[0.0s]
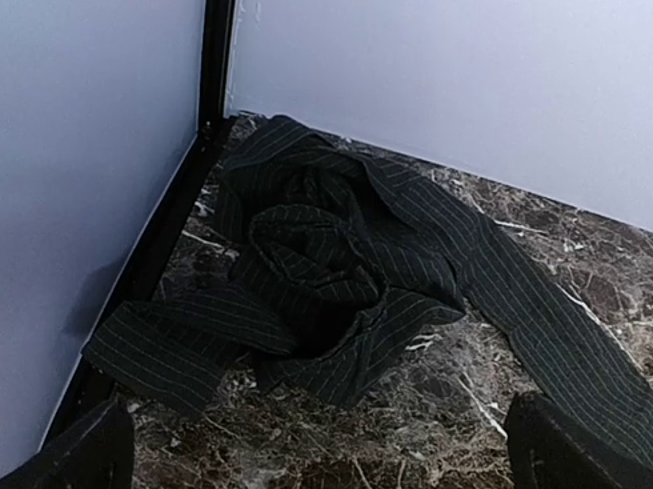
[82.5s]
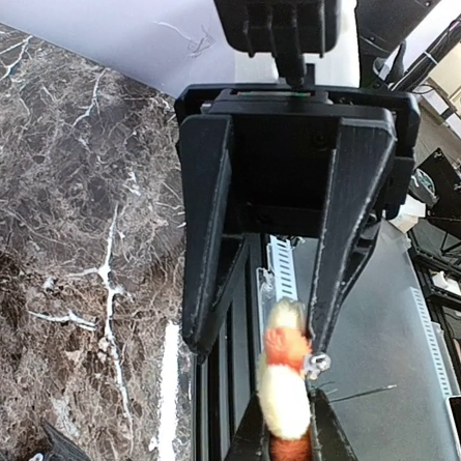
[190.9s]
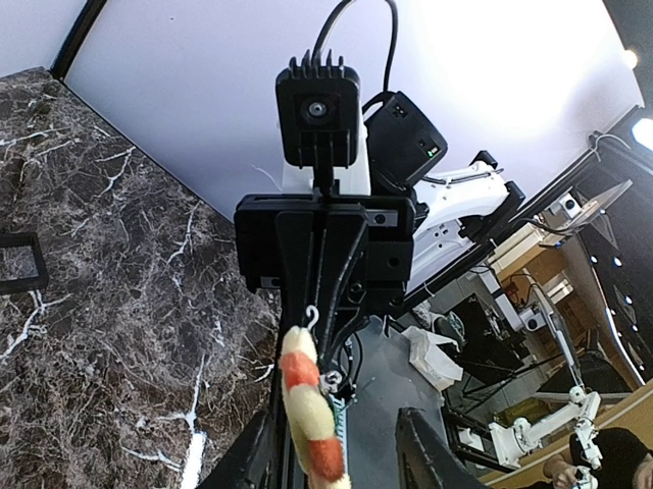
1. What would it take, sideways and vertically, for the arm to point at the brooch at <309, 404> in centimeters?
Left by 0.6 cm, up by 0.7 cm
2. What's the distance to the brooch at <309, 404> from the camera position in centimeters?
Around 9.3 cm
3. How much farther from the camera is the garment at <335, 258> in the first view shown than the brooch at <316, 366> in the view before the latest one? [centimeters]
32.6 cm
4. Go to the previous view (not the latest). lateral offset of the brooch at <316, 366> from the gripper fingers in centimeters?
Right by 0.8 cm
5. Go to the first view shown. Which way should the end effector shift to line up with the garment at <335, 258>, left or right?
Right
